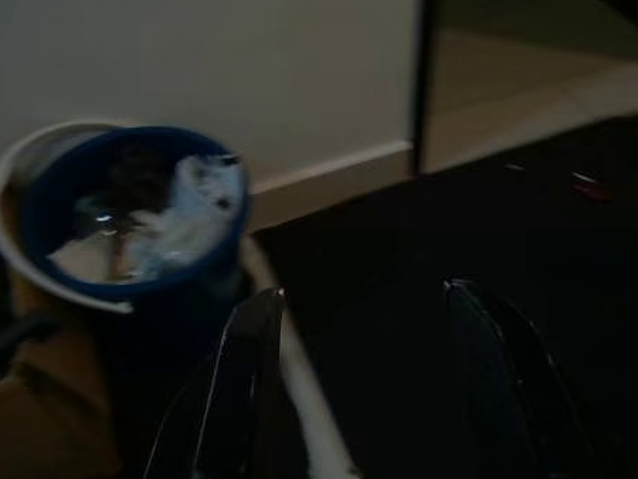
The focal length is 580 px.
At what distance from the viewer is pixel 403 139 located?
108.7cm

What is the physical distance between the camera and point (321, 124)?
983mm

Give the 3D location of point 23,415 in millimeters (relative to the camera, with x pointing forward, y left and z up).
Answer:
(609, 309, -184)

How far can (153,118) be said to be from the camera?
0.858 meters

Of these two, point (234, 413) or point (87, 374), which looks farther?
point (87, 374)

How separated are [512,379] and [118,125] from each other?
84.2cm

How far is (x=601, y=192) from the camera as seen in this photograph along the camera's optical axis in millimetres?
1087

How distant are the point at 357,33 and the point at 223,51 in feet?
0.696

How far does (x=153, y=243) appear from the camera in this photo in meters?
0.740

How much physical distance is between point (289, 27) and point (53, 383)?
568mm

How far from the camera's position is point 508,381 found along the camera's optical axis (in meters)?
0.078

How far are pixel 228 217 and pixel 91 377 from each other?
0.885 ft

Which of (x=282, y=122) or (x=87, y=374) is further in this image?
(x=282, y=122)

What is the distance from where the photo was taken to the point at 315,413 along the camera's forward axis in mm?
854

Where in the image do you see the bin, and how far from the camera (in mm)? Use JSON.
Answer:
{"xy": [131, 228], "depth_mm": 784}

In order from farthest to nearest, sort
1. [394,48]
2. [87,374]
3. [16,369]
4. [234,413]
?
[394,48] > [87,374] > [16,369] > [234,413]

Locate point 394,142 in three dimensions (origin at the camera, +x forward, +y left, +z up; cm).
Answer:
(108.6, -14.3, 18.4)

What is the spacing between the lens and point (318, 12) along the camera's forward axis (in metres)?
0.836
